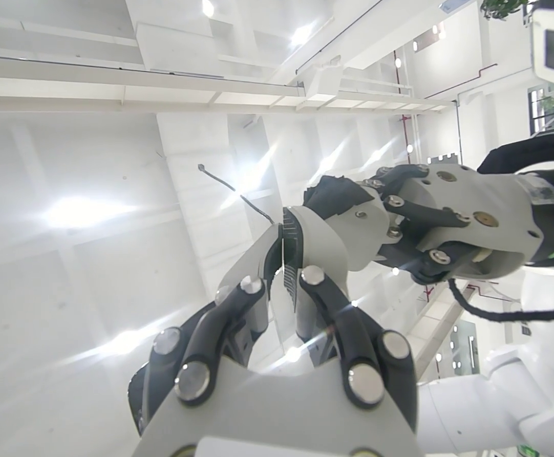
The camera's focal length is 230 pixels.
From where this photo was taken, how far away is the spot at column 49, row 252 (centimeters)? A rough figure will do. 386cm
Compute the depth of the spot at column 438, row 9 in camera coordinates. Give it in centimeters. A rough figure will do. 338cm
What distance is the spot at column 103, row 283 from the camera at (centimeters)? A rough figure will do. 445cm
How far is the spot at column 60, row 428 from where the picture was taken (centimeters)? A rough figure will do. 412cm
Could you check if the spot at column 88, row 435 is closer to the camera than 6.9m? yes
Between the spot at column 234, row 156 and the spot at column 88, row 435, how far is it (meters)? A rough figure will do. 6.24m
